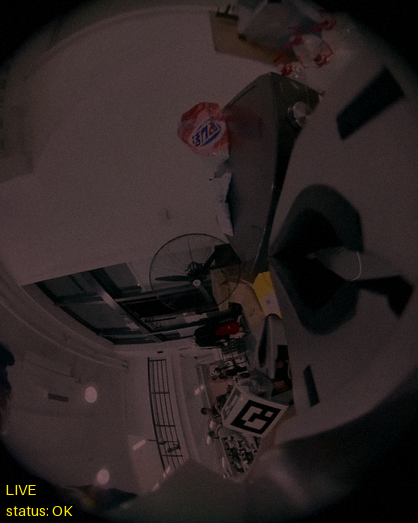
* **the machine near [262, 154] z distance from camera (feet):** 0.8
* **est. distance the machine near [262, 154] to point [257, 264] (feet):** 1.1
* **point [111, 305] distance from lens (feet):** 6.2
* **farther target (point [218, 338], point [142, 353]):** point [142, 353]
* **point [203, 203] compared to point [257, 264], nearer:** point [257, 264]
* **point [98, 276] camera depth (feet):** 5.1
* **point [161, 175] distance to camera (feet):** 2.6
